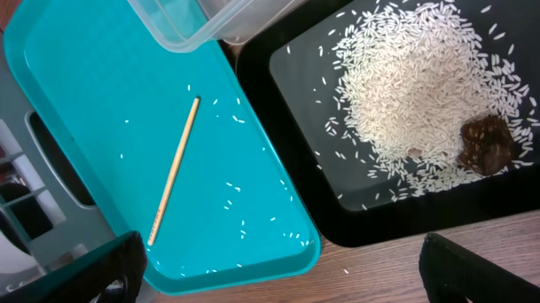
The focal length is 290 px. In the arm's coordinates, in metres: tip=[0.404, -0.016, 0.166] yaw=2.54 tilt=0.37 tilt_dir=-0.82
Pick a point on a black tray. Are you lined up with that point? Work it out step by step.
Black tray: at (525, 190)
Spot straight below the gripper: (353, 120)
Offset right in the image ~ 0.127 m
Offset up in the image ~ -0.039 m
Image right, in the arm's axes = (cos(yaw), sin(yaw)) = (cos(2.54), sin(2.54)) = (-0.824, 0.566)
Image up, in the arm's axes = (-sin(yaw), cos(yaw)) = (-0.566, -0.824)
Move = offset right * image right + offset up * image up = 0.127 * (-0.824, 0.566) + (-0.039) * (-0.566, -0.824) = (-0.083, 0.104) m
Target = tip + move = (0.404, -0.016) + (-0.083, 0.104) = (0.321, 0.088) m
Distance to move = sqrt((-0.083)**2 + 0.104**2) = 0.133 m
Lined up (within 0.02 m)? 0.133 >= 0.02, so no
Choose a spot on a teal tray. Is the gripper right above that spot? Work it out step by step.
Teal tray: at (99, 77)
Spot straight below the gripper: (353, 120)
Offset right in the image ~ -0.298 m
Offset up in the image ~ 0.021 m
Image right, in the arm's axes = (cos(yaw), sin(yaw)) = (cos(2.54), sin(2.54)) = (-0.824, 0.566)
Image up, in the arm's axes = (-sin(yaw), cos(yaw)) = (-0.566, -0.824)
Move = offset right * image right + offset up * image up = -0.298 * (-0.824, 0.566) + 0.021 * (-0.566, -0.824) = (0.234, -0.186) m
Target = tip + move = (0.404, -0.016) + (0.234, -0.186) = (0.638, -0.202) m
Distance to move = sqrt(0.234**2 + (-0.186)**2) = 0.299 m
Lined up (within 0.02 m)? 0.299 >= 0.02, so no
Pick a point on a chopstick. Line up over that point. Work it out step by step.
Chopstick: at (182, 144)
Spot straight below the gripper: (353, 120)
Offset right in the image ~ -0.184 m
Offset up in the image ~ -0.048 m
Image right, in the arm's axes = (cos(yaw), sin(yaw)) = (cos(2.54), sin(2.54)) = (-0.824, 0.566)
Image up, in the arm's axes = (-sin(yaw), cos(yaw)) = (-0.566, -0.824)
Move = offset right * image right + offset up * image up = -0.184 * (-0.824, 0.566) + (-0.048) * (-0.566, -0.824) = (0.179, -0.065) m
Target = tip + move = (0.404, -0.016) + (0.179, -0.065) = (0.583, -0.081) m
Distance to move = sqrt(0.179**2 + (-0.065)**2) = 0.190 m
Lined up before the move (within 0.02 m)? 0.190 >= 0.02, so no
